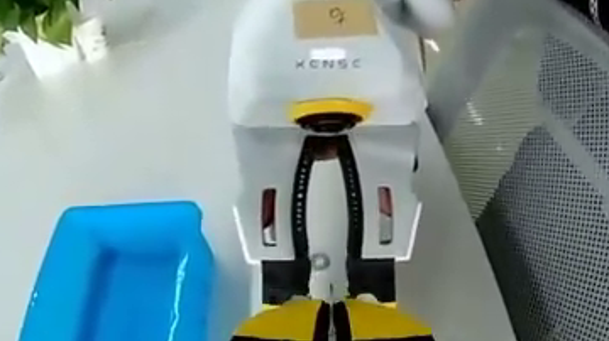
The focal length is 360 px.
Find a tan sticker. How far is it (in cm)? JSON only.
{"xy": [317, 16], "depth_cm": 10.1}
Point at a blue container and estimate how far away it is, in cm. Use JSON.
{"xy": [114, 328], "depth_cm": 19.4}
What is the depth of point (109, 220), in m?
0.22
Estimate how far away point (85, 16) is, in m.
0.51
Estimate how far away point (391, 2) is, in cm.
10.9
